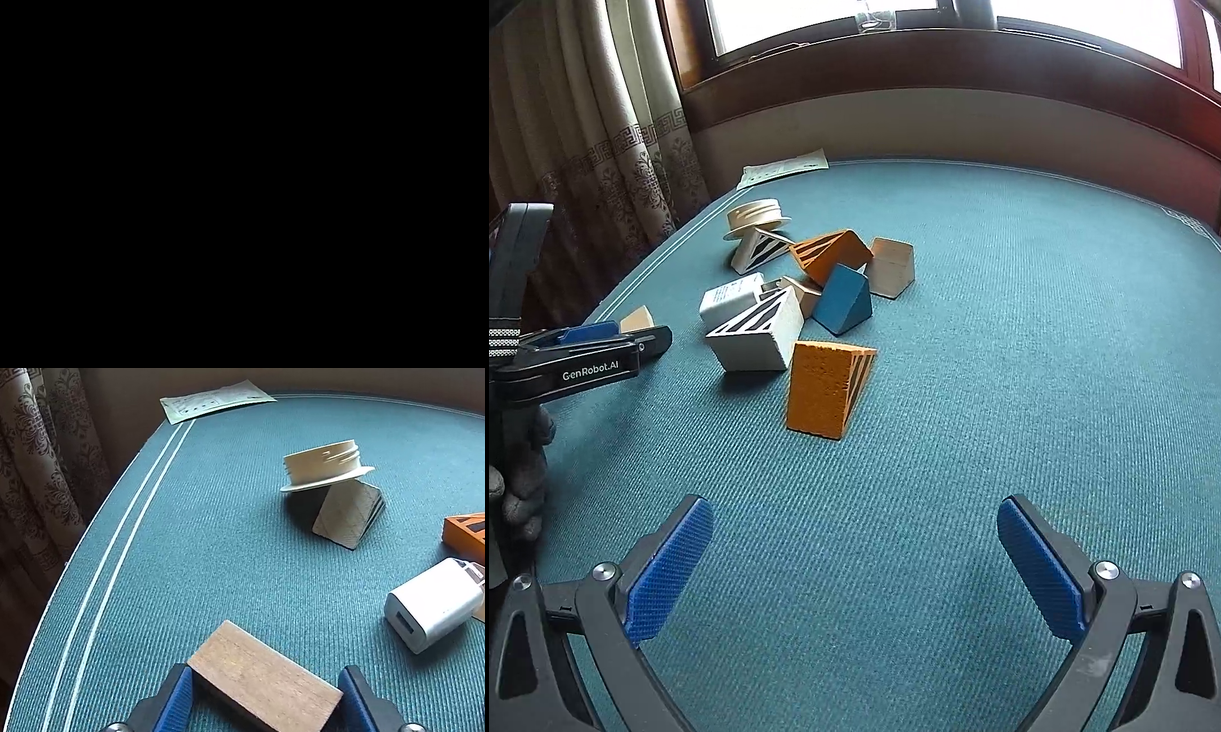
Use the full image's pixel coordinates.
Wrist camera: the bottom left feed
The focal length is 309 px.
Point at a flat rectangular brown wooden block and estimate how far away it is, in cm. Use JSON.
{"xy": [265, 684], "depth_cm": 11.3}
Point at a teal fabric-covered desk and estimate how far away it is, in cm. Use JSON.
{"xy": [214, 561], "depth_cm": 17.7}
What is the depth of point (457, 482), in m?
0.226
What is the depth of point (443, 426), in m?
0.315
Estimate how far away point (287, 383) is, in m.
0.434
